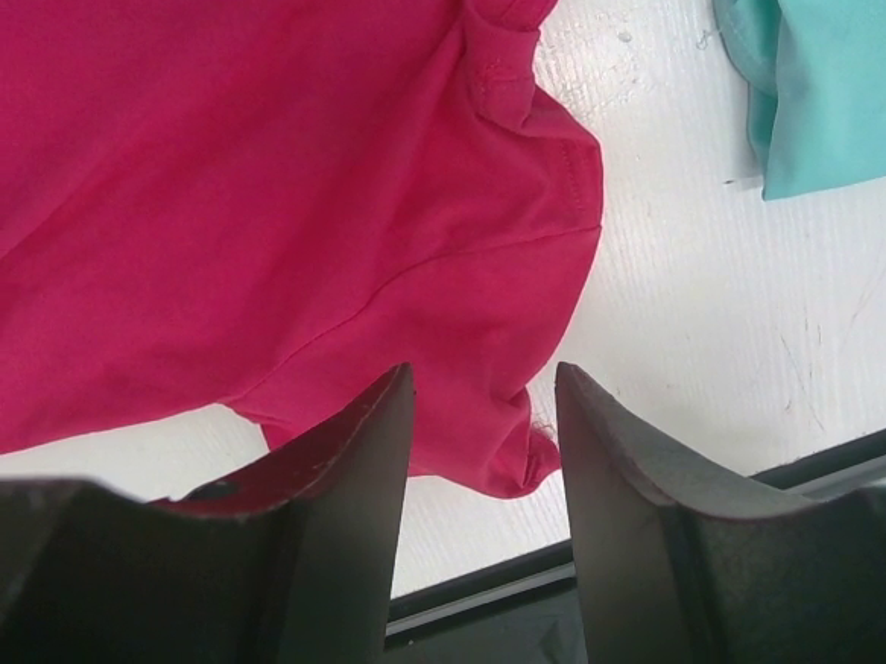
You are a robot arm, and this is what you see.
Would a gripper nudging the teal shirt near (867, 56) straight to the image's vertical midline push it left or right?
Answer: left
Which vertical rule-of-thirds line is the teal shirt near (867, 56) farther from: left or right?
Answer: left
